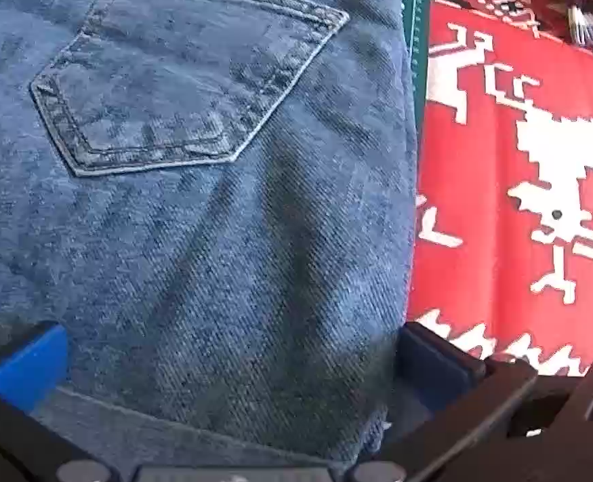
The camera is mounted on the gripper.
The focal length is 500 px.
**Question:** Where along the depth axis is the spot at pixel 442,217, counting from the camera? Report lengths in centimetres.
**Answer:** 19.3

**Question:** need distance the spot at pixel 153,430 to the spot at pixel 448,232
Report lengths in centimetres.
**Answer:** 12.7

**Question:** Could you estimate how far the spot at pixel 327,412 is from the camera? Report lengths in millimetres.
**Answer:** 130

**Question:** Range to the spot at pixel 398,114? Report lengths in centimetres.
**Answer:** 19.1

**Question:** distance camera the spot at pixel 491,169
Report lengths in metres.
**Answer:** 0.208

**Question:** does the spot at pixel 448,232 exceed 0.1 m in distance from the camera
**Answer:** yes

